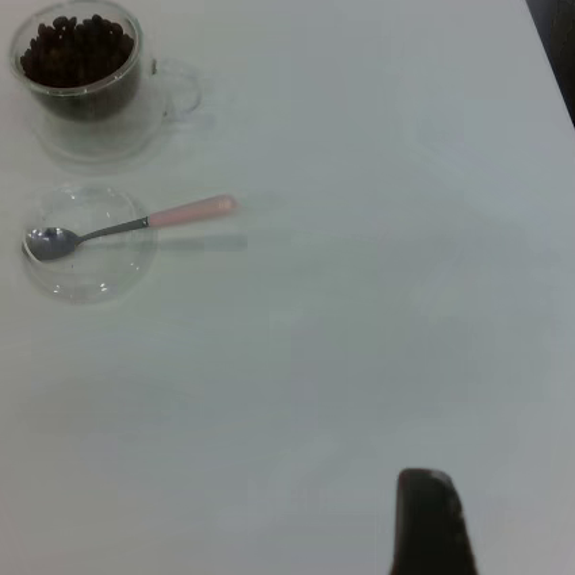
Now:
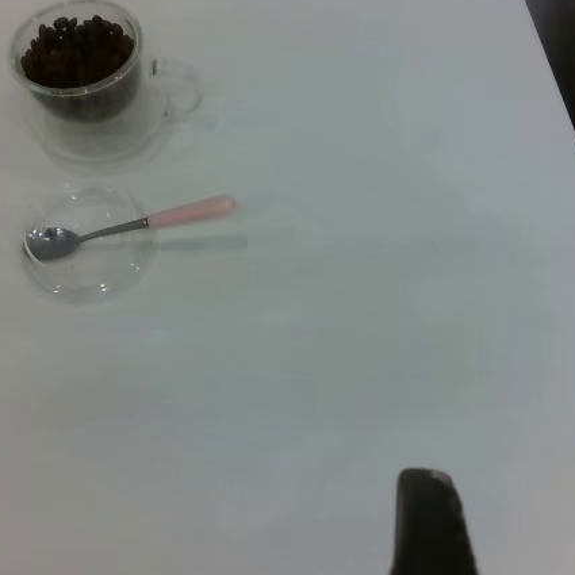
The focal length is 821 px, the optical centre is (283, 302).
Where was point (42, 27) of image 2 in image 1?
[42, 26]
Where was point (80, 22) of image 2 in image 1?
[80, 21]
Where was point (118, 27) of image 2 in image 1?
[118, 27]
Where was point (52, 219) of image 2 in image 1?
[51, 219]
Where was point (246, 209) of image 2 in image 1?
[246, 208]
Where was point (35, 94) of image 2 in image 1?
[35, 93]
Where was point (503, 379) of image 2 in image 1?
[504, 379]
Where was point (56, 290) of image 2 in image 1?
[55, 290]
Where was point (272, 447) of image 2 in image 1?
[272, 447]
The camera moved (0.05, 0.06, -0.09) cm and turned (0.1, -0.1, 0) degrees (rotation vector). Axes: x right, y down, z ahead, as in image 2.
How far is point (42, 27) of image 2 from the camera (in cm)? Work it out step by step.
Match in image 1: (42, 26)
Lens distortion: small
Without the rotation = (42, 26) rotated by (-0.1, 0.1, 0) degrees = (44, 28)
Disparity in x = 44 - 42 = 2 px, too small to triangulate
Depth ≈ 55.7 cm
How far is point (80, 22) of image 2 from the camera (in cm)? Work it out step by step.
Match in image 1: (80, 21)
Lens distortion: small
Without the rotation = (80, 21) rotated by (-0.1, 0.1, 0) degrees = (82, 23)
Disparity in x = 82 - 80 = 2 px, too small to triangulate
Depth ≈ 56.0 cm
